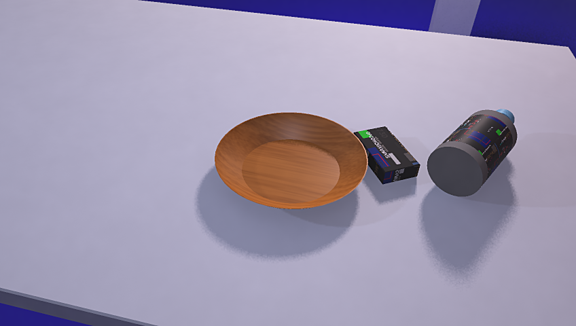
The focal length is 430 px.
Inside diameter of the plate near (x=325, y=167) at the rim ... 0.19 m
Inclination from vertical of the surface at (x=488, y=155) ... 45°
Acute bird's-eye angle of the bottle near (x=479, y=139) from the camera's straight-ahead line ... 41°
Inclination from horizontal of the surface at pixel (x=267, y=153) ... 0°
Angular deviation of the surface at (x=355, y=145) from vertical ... 48°
